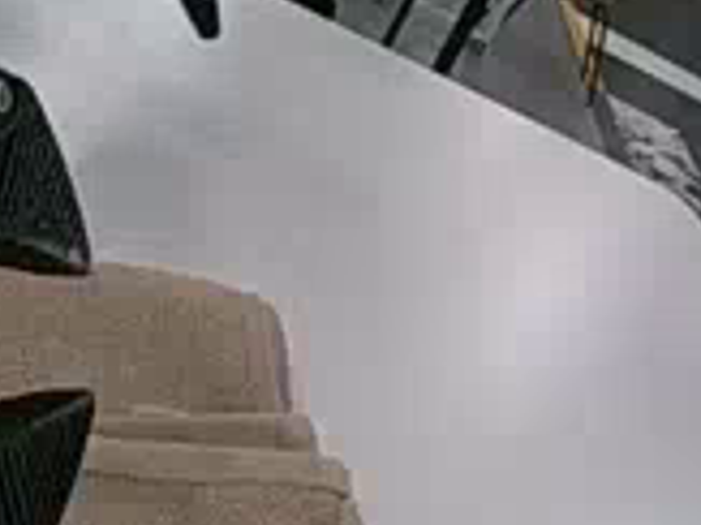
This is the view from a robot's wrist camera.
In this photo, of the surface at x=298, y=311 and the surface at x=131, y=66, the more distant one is the surface at x=131, y=66.
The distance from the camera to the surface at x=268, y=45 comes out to 679 mm.
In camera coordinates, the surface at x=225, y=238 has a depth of 460 mm.
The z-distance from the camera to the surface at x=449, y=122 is 719 mm.
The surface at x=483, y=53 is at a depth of 3942 mm.
